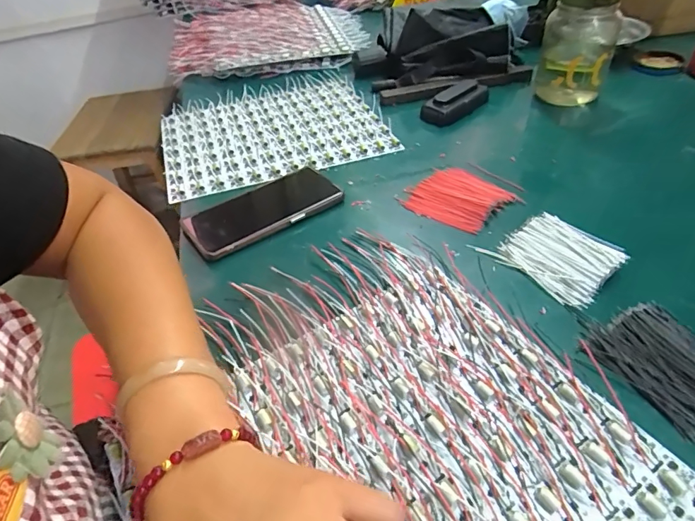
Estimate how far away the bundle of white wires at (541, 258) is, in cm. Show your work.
Edges: (468, 245), (628, 258)
Physical size ~ 14.4 cm
Size in the image = sqrt((628 - 468)**2 + (258 - 245)**2) = 161 px
Focal length ~ 450 px
Distance = focal length * physical size / size in the image = 450 * 14.4 / 161 = 40.2 cm
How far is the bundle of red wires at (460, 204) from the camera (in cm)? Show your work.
Edges: (400, 202), (520, 198)
Physical size ~ 12.7 cm
Size in the image = sqrt((520 - 400)**2 + (202 - 198)**2) = 120 px
Distance = focal length * physical size / size in the image = 450 * 12.7 / 120 = 47.6 cm
